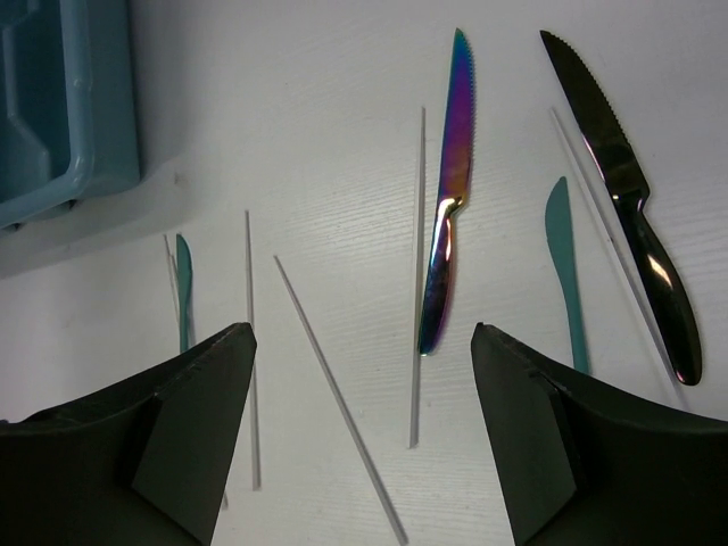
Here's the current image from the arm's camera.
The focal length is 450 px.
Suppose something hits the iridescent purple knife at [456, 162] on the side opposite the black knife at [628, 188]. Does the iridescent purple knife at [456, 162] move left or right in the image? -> Right
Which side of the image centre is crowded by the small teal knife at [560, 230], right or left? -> Right
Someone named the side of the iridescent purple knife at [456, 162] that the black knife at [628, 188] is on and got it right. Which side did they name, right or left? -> Right
